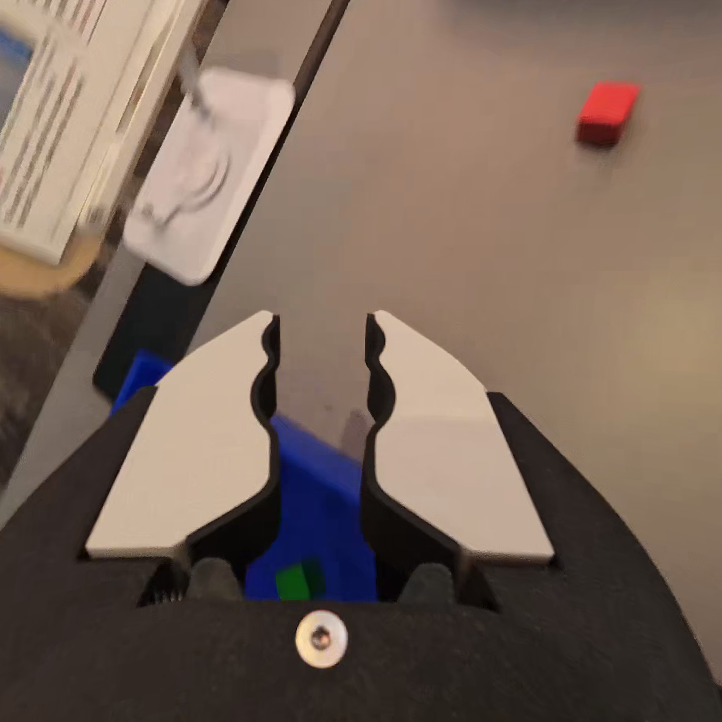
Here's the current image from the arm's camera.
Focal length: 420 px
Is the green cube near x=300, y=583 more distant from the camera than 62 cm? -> no
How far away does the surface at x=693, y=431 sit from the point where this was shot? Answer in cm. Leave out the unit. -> 25.9
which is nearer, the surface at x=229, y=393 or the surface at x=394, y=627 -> surface at x=394, y=627
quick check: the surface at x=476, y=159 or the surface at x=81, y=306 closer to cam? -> surface at x=476, y=159
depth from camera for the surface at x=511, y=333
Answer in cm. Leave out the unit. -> 30.2
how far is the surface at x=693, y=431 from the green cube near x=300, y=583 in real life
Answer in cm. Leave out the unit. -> 26.5
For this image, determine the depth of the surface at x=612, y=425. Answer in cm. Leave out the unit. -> 27.4
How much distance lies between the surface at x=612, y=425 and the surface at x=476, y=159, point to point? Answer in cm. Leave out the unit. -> 21.1
